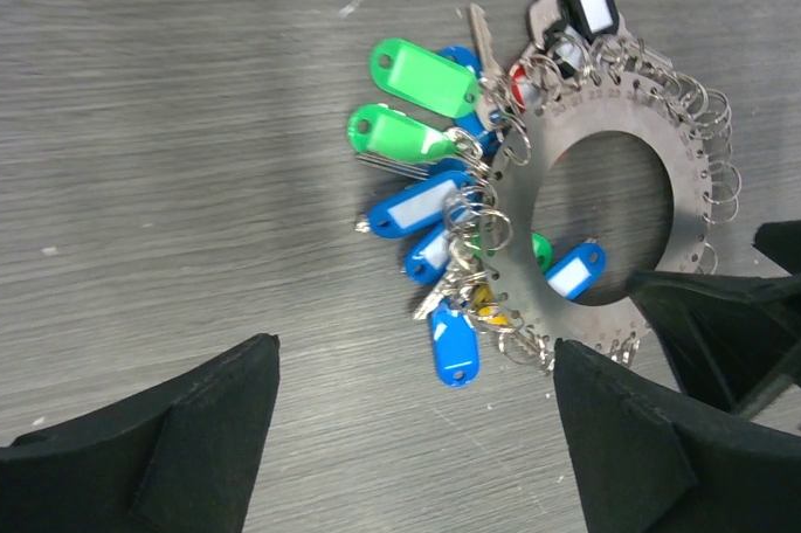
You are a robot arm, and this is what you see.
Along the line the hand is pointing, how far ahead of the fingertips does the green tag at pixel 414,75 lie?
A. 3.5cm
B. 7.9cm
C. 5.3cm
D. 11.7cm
D

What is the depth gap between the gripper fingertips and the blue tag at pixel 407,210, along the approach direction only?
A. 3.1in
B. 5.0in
A

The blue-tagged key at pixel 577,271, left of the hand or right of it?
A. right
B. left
A

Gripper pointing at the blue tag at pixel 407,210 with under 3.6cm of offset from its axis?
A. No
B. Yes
B

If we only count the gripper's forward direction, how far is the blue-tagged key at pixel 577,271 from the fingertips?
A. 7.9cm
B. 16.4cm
A

